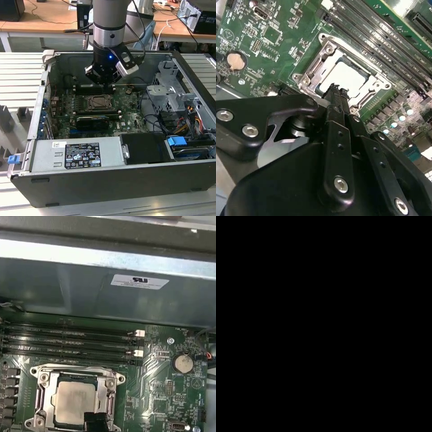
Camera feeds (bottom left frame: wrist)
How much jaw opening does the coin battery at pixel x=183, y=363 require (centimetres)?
2.3 cm
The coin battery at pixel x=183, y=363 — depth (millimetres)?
220 mm
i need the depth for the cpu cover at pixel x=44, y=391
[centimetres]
21.4 cm
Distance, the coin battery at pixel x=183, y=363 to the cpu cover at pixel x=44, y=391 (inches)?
5.9 in
